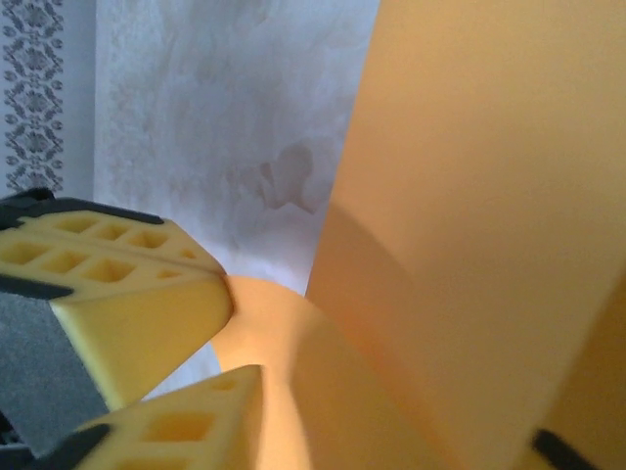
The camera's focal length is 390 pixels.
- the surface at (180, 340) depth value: 10.0 cm
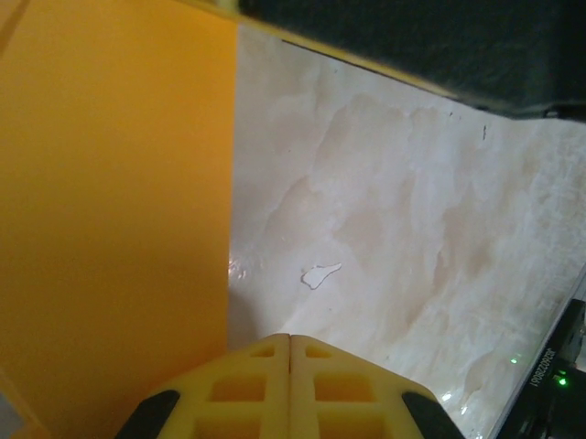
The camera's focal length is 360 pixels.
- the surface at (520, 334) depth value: 25.6 cm
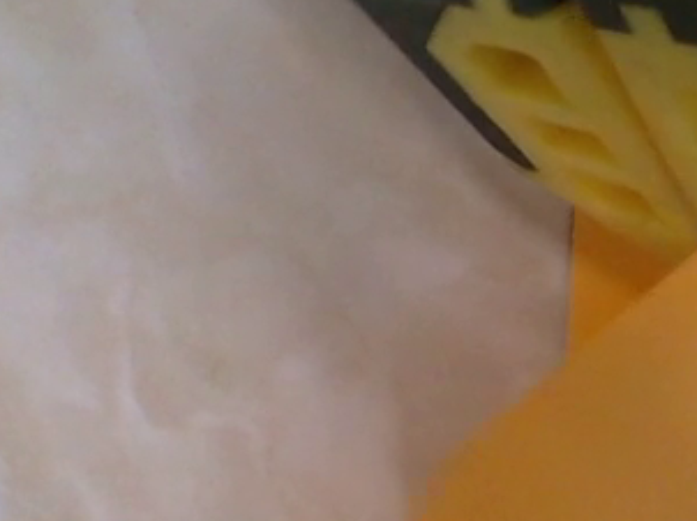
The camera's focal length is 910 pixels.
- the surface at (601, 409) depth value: 13.3 cm
